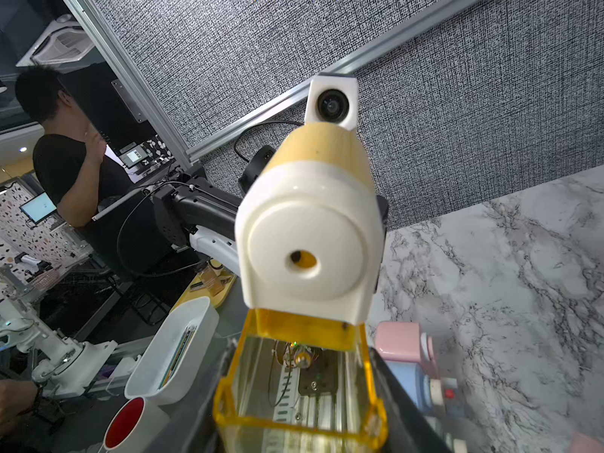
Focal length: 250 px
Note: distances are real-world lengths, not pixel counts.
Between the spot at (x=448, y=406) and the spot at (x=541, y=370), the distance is 13 cm.
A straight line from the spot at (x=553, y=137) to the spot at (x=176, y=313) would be 105 cm long.
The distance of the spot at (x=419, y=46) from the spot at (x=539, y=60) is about 24 cm.
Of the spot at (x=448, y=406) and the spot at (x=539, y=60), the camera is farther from the spot at (x=539, y=60).
